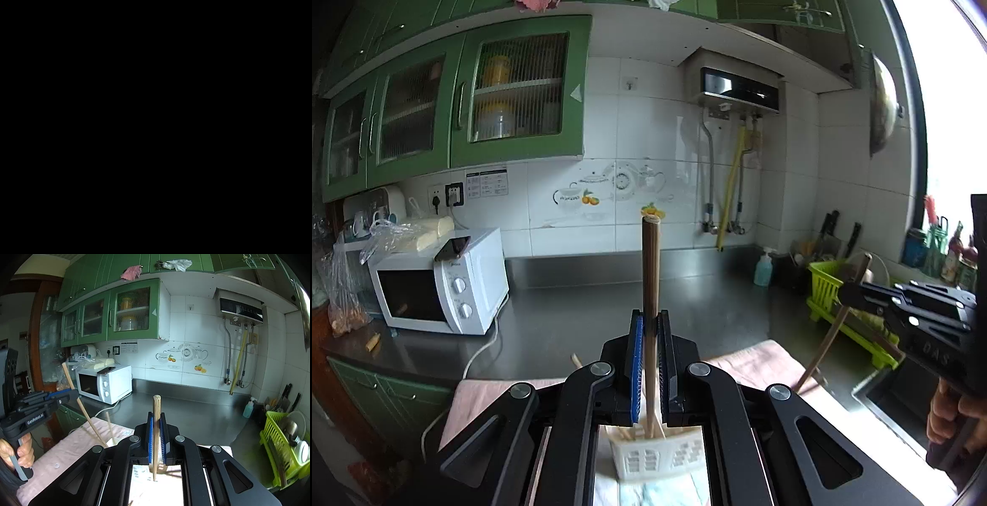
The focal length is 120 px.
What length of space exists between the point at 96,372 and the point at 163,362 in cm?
56.1

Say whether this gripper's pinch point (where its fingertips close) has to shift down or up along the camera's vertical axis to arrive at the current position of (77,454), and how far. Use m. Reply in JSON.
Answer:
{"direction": "down", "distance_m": 0.266}

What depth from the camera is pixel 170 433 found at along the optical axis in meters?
0.089

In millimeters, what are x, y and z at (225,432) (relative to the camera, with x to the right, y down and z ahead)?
(424, 276, 583)

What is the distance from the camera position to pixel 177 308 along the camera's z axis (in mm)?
819

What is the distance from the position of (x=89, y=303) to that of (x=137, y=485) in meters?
1.191

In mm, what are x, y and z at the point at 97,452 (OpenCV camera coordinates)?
(-37, 43, 61)

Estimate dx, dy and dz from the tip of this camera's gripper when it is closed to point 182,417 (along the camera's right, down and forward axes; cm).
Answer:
(18.5, 16.9, 62.4)

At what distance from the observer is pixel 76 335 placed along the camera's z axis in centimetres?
83.4

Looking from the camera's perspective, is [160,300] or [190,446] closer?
[190,446]

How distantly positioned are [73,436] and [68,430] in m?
0.752

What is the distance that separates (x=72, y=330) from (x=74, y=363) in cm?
34.2

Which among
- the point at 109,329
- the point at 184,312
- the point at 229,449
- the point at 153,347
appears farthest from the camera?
the point at 153,347

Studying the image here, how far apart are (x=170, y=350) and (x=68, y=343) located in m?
0.995

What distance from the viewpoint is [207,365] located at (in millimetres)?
893

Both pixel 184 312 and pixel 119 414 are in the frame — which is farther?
pixel 184 312

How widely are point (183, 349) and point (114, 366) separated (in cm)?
58.7

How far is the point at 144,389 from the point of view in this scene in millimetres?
1120

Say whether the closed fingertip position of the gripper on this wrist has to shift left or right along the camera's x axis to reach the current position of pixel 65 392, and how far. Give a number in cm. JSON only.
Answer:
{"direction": "left", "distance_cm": 14.2}

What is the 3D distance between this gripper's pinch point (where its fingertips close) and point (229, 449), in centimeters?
54.4

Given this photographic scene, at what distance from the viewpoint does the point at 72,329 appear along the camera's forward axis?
0.876 meters

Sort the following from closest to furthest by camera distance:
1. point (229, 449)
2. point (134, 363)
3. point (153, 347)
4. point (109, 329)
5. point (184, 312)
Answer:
point (229, 449) < point (109, 329) < point (184, 312) < point (153, 347) < point (134, 363)

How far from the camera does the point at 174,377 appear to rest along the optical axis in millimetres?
1017

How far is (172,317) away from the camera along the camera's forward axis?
85.7cm

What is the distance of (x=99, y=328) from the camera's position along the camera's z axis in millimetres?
759

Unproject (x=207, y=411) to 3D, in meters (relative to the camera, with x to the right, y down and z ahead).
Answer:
(0.399, 0.190, 0.830)

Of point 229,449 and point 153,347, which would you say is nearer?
point 229,449
